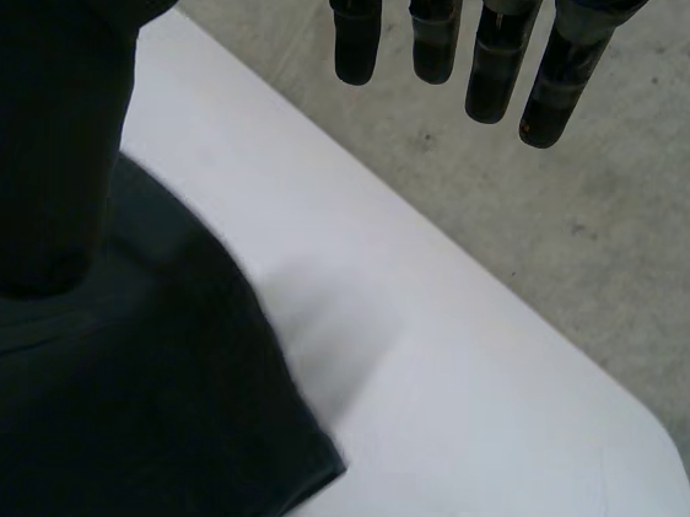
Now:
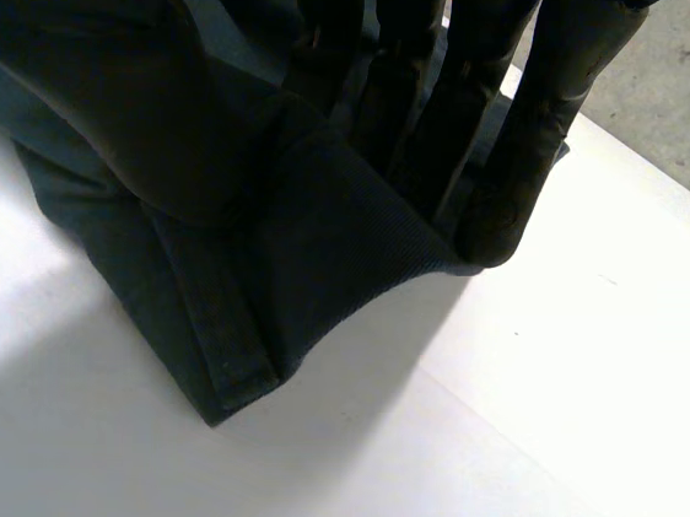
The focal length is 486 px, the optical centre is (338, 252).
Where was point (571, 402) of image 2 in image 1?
out of view
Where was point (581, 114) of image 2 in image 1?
[484, 270]
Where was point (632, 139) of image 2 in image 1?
[532, 299]
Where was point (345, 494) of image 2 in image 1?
out of view
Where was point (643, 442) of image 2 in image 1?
out of view
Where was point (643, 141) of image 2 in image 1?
[542, 302]
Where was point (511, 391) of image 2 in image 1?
out of view
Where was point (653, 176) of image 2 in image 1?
[548, 344]
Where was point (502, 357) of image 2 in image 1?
out of view
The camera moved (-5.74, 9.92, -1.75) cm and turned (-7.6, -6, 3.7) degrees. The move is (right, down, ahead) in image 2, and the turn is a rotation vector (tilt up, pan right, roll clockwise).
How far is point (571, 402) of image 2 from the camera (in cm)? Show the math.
Match in image 1: out of view, so can't triangulate
Estimated depth ~ 18.5 cm
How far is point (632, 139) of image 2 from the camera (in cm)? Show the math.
Match in image 1: (532, 299)
Lens distortion: small
With the camera's turn undone = (532, 299) rotated by (7.6, 6, -3.7) degrees = (594, 220)
Parallax in y = 220 - 139 = 81 px
Pixels from centre = 220 - 252 = -32 px
Depth = (focal length * move down - pixels from centre * move ahead) / parallax = (486 * 9.92 - (-32) * (-1.75)) / 81 = (4821.12 - 56) / 81 = 4765.12 / 81 = 58.8 cm
